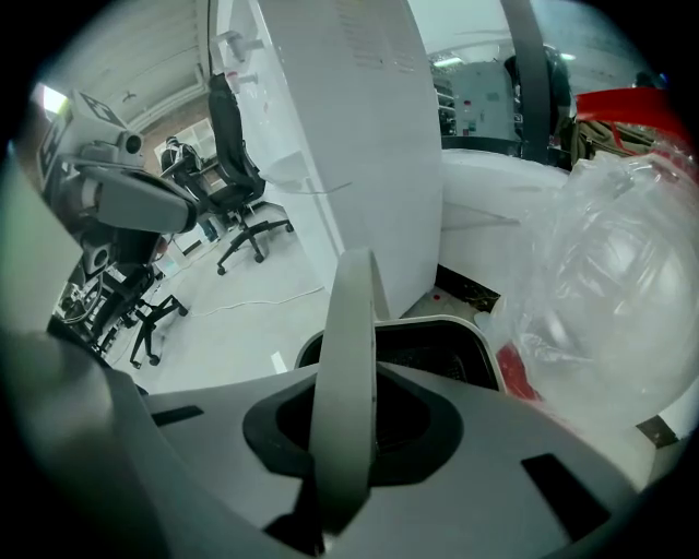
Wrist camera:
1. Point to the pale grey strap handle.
(351,351)
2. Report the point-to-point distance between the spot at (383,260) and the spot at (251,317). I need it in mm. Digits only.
652
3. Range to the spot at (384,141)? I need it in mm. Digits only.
187
